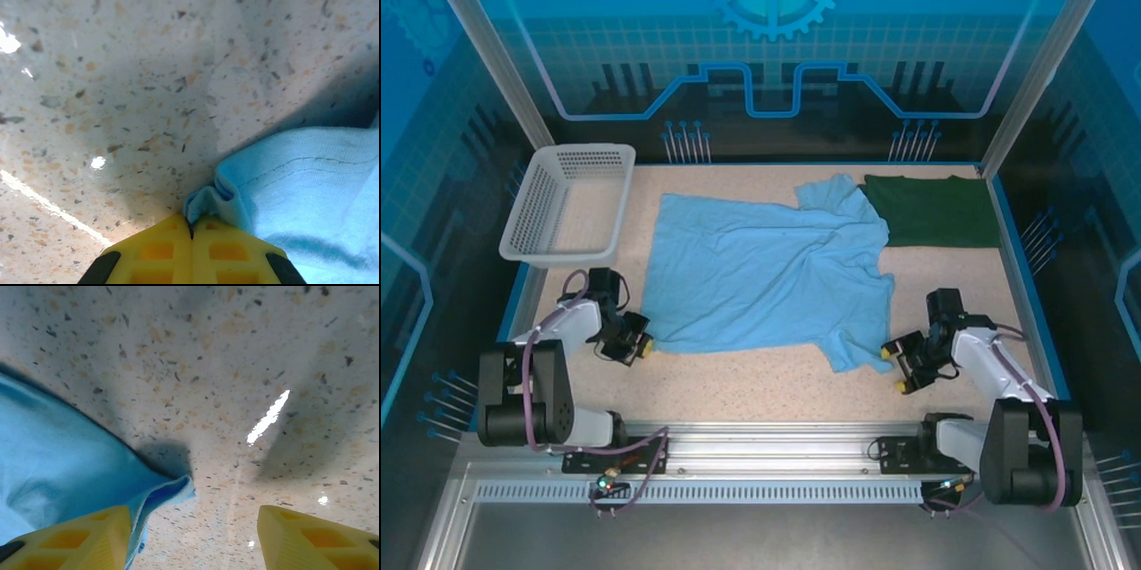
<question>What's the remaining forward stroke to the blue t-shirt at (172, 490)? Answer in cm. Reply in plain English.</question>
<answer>Depth-wise, along the approach, the blue t-shirt at (172, 490) lies in front of the fingers by 1.5 cm.</answer>
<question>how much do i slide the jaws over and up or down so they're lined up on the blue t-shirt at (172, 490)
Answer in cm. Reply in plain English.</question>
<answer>Getting the TCP in line with the blue t-shirt at (172, 490) takes 1.0 cm left and 0.0 cm up.</answer>
